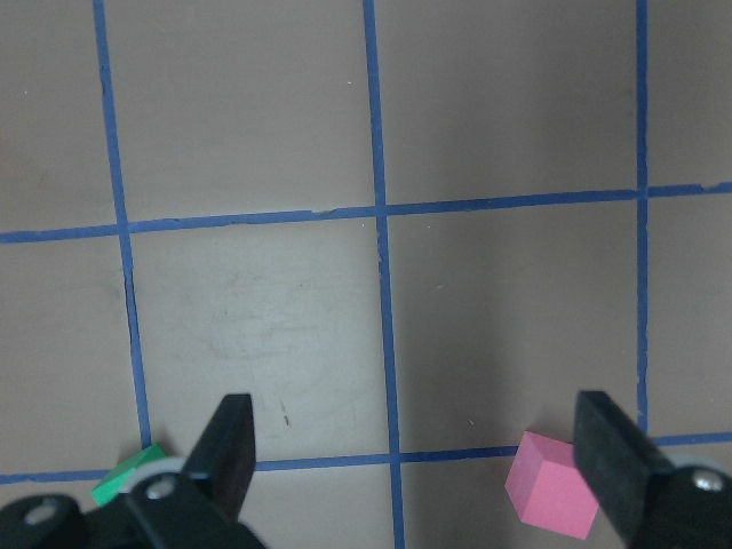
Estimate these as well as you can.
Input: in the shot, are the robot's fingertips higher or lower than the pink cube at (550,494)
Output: In the shot, the robot's fingertips appear higher than the pink cube at (550,494).
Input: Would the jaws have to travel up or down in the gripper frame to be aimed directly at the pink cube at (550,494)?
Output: In the end effector's frame, pointing straight at the pink cube at (550,494) requires the gripper to move down.
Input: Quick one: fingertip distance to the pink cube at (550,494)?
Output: The fingertips are 35.8cm from the pink cube at (550,494).
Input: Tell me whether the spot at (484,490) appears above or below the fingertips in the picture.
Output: In the picture, the spot at (484,490) is below the fingertips.
